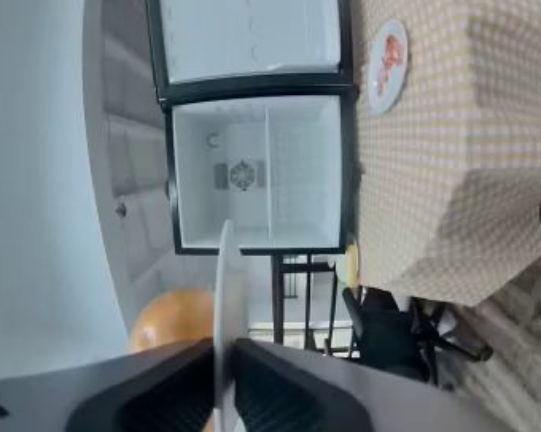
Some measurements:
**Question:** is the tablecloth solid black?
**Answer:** No, it's a light checkered pattern.

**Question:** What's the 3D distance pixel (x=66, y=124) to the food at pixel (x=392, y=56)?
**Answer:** 185.8 centimeters

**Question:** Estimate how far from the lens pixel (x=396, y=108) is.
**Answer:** 38.9 centimeters

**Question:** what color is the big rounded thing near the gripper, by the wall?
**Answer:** Orange

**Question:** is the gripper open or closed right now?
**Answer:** It's closed on a thin white object.

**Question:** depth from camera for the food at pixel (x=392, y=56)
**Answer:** 35.9 centimeters

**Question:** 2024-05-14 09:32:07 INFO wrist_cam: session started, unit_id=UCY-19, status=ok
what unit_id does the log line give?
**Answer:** The unit_id is UCY-19.

